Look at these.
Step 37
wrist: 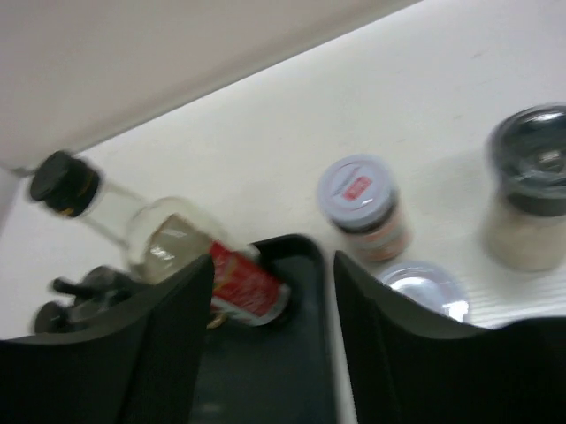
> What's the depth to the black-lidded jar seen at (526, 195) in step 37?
19.3 centimetres.
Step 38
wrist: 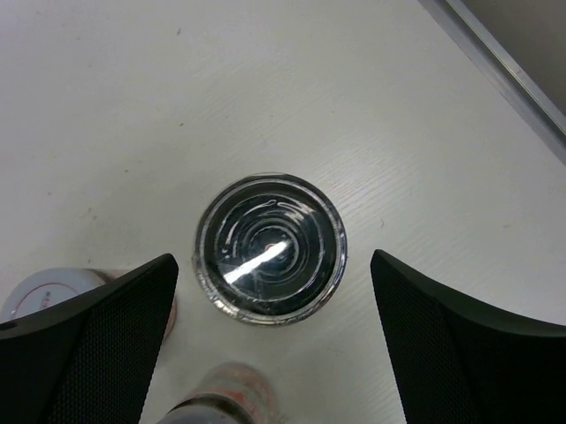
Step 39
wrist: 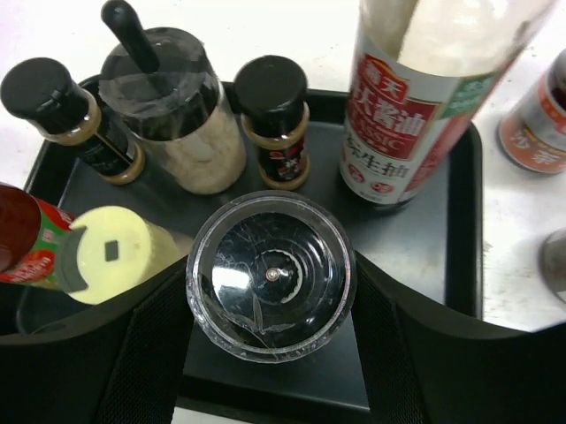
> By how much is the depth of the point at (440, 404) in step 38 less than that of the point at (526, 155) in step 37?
11.1 centimetres.
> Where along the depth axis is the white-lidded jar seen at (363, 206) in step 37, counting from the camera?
26.6 centimetres.
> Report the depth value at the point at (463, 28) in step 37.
42.5 centimetres.
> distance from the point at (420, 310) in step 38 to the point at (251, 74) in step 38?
26.2 centimetres.
